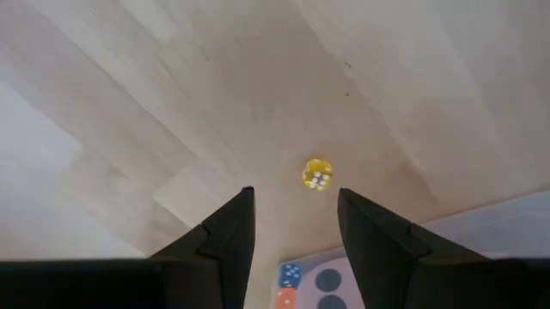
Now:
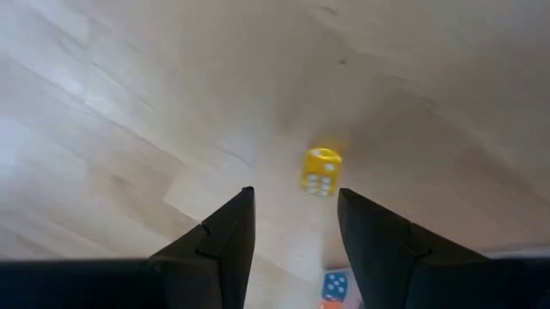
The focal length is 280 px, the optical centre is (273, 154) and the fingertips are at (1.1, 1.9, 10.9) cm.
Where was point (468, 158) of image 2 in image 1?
[403, 169]
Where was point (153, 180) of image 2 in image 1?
[155, 174]
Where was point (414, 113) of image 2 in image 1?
[379, 137]
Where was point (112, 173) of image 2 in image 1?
[111, 164]
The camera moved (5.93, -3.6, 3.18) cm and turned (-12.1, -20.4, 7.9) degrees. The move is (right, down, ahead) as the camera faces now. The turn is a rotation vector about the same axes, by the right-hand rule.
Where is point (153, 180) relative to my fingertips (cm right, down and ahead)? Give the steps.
Same point in image 1: (155, 174)
Lens distortion: small
Without the rotation = (155, 174) rotated by (12.1, 20.4, -7.9) degrees = (260, 123)
Shift in x = 260 − 153 = 107 px
Pixels from centre = 260 − 273 = -13 px
Depth = (focal length × move right − pixels from centre × move ahead) / shift = (280 × 5.93 − (-13) × 3.18) / 107 = (1660.4 − (-41.34)) / 107 = 1701.74 / 107 = 15.9 cm
Right of the camera = (x − centre x) × depth / focal length = (153 − 273) × 15.9 / 280 = -6.8 cm
Down from the camera = (y − centre y) × depth / focal length = (180 − 154) × 15.9 / 280 = 1.5 cm
From the fingertips = (right, down, depth) − fingertips = (-6.8, 1.5, 15.9) − (1.1, 1.9, 10.9) = (-7.9, -0.4, 5.0) cm
Would the fingertips close on that exact spot? no
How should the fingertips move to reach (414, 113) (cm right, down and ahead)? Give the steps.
Same point in image 1: (379, 137)
Lens distortion: small
Without the rotation = (379, 137) rotated by (12.1, 20.4, -7.9) degrees = (518, 36)
Shift in x = 518 − 414 = 104 px
Pixels from centre = 518 − 273 = 245 px
Depth = (focal length × move right − pixels from centre × move ahead) / shift = (280 × 5.93 − 245 × 3.18) / 104 = (1660.4 − 779.1) / 104 = 881.3 / 104 = 8.5 cm
Right of the camera = (x − centre x) × depth / focal length = (414 − 273) × 8.5 / 280 = 4.3 cm
Down from the camera = (y − centre y) × depth / focal length = (113 − 154) × 8.5 / 280 = -1.2 cm
From the fingertips = (right, down, depth) − fingertips = (4.3, -1.2, 8.5) − (1.1, 1.9, 10.9) = (3.2, -3.1, -2.4) cm
Would the fingertips close on that exact spot? no
